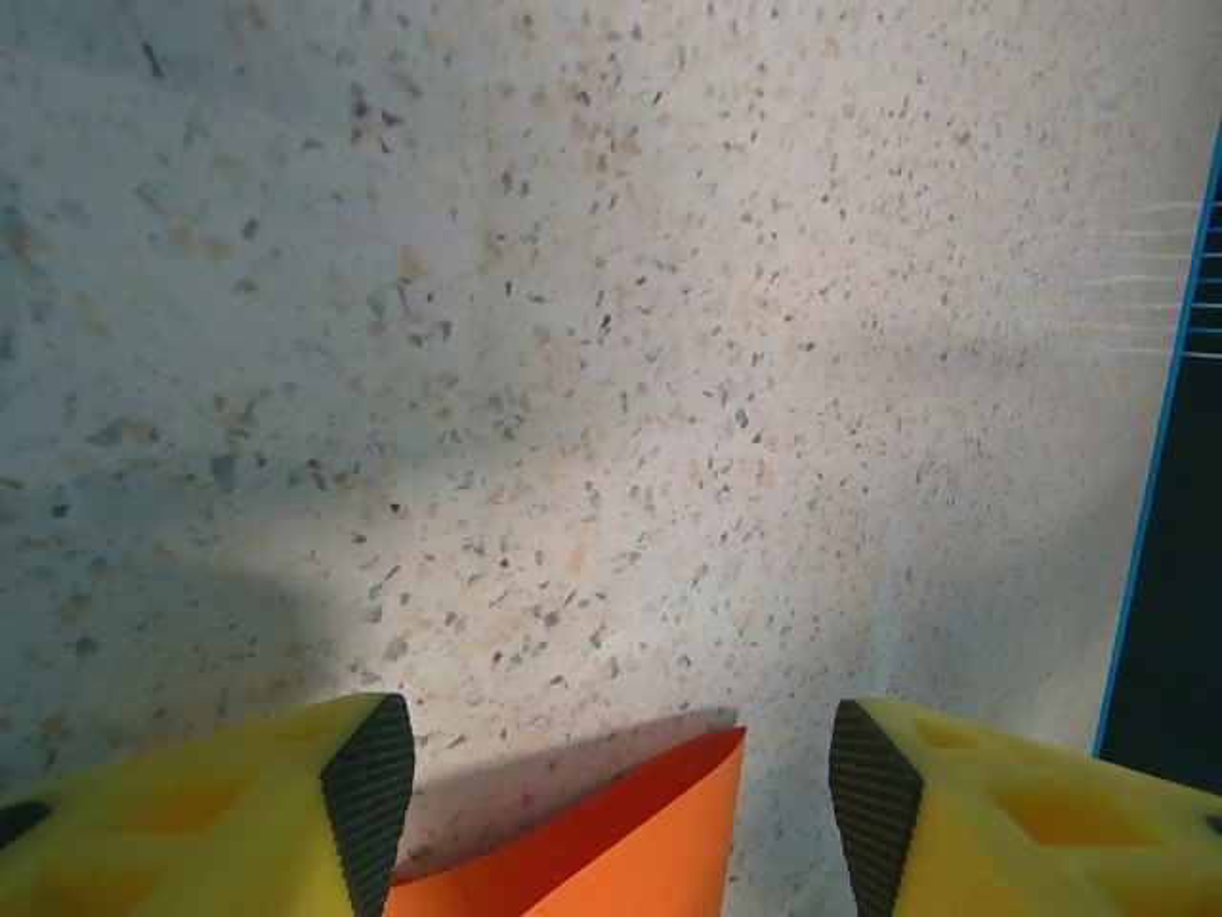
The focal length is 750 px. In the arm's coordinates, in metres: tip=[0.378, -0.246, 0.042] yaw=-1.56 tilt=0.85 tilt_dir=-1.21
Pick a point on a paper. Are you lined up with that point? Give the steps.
Paper: pixel (640, 839)
Going straight down, the gripper lands at: (471, 648)
Error right in the picture: about 0.026 m
Error up in the picture: about -0.041 m
Picture right, in the arm's axes = (cos(yaw), sin(yaw)) = (cos(-1.56), sin(-1.56)) = (0.011, -1.000)
Picture up, in the arm's axes = (-sin(yaw), cos(yaw)) = (1.000, 0.011)
Move = error right * picture right + error up * picture up = 0.026 * (0.011, -1.000) + (-0.041) * (1.000, 0.011) = (-0.041, -0.026) m
Target = tip + move = (0.378, -0.246) + (-0.041, -0.026) = (0.337, -0.272) m
Length of the move = sqrt((-0.041)^2 + (-0.026)^2) = 0.049 m
Lined up (within 0.02 m)? 0.049 >= 0.02, so no
